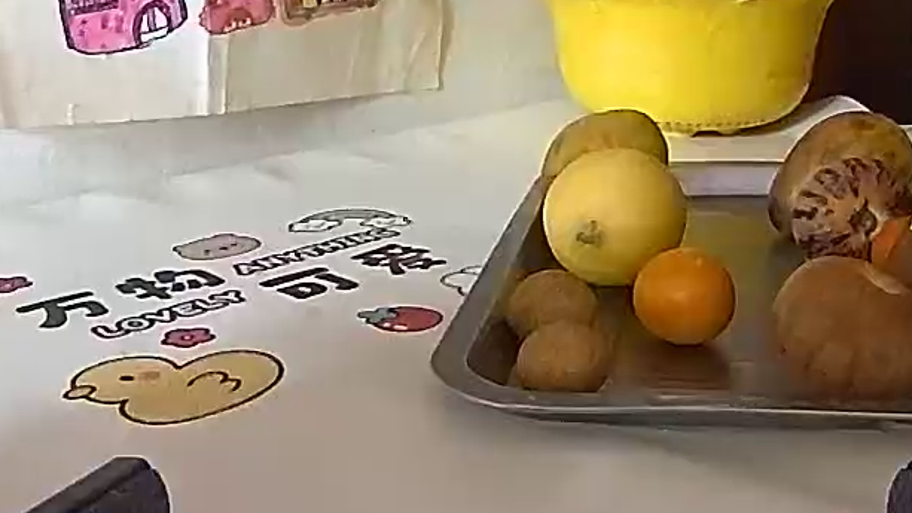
With the gripper opened to 0.06m, will the small orange citrus fruit near (683, 293) fit between the fingers? (yes/no)
yes
The sticker near (139, 387) and the round yellow lemon near (618, 205): which of them is farther from the lens?
Farther: the round yellow lemon
What's the range from the camera to the small orange citrus fruit near (683, 293) (m)?
Estimated at 0.377m.
What's the distance to the rectangular metal tray from the camera position (m)?
I'd say 0.373m.
What's the as-the-crow-flies distance from the rectangular metal tray near (741, 360) to the small orange citrus fruit near (683, 293) (m)?
It comes to 0.030m.
